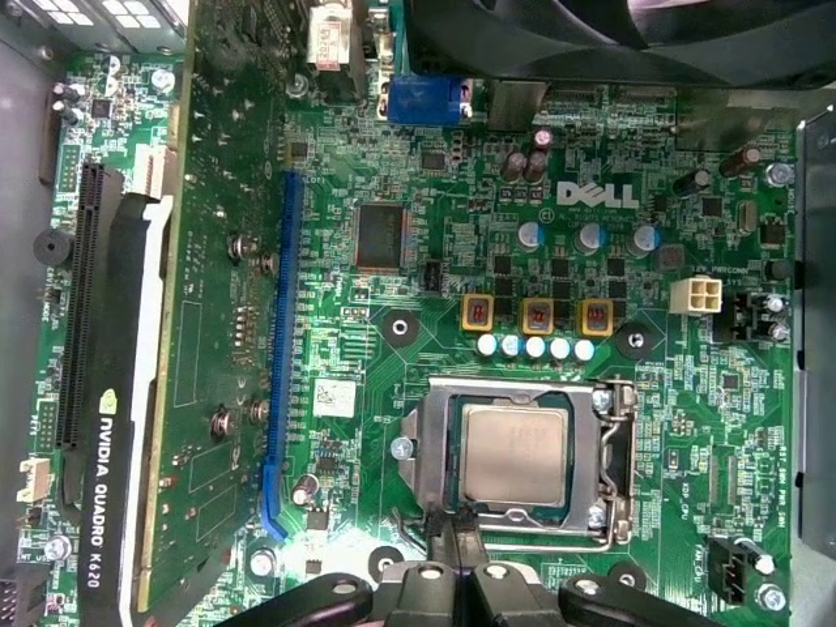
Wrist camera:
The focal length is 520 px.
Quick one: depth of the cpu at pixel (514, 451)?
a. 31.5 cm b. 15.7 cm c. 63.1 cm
b
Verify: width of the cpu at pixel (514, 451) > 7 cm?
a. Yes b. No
b
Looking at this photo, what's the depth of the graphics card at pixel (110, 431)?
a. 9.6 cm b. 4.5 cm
a
